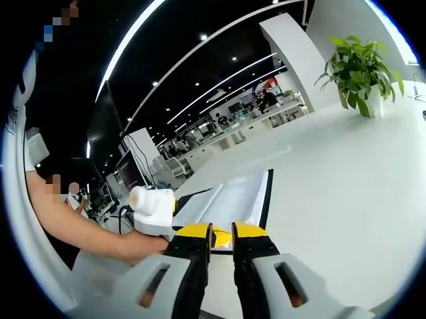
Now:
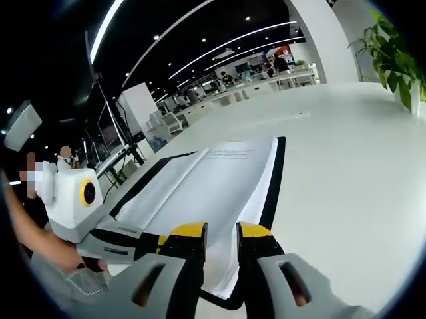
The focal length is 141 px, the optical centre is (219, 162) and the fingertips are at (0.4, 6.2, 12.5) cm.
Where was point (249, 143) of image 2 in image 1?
[246, 177]
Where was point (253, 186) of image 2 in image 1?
[250, 207]
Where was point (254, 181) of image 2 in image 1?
[250, 203]
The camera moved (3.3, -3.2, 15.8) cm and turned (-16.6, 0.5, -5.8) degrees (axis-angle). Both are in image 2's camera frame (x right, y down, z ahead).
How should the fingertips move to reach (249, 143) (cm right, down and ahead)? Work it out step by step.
Same point in image 1: (246, 177)
Lens distortion: small
Without the rotation = (246, 177) rotated by (16.6, -0.5, 5.8) degrees = (245, 139)
Parallax in x = 245 - 249 = -4 px, too small to triangulate
Depth ≈ 31.4 cm
Right of the camera ≈ 6.9 cm
Down from the camera ≈ -4.2 cm
Offset = (right, down, depth) - fingertips = (6.9, -4.2, 31.4) - (0.4, 6.2, 12.5) = (6.5, -10.4, 18.9) cm
Would the fingertips close on that exact spot? no
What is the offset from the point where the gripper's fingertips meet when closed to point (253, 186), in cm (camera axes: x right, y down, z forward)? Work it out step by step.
Same point in image 1: (250, 207)
Lens distortion: too large to triangulate
Depth ≈ 19.7 cm
Right of the camera ≈ 4.9 cm
Down from the camera ≈ 3.5 cm
Offset = (right, down, depth) - fingertips = (4.9, 3.5, 19.7) - (0.4, 6.2, 12.5) = (4.5, -2.7, 7.2) cm
Would the fingertips close on that exact spot? no
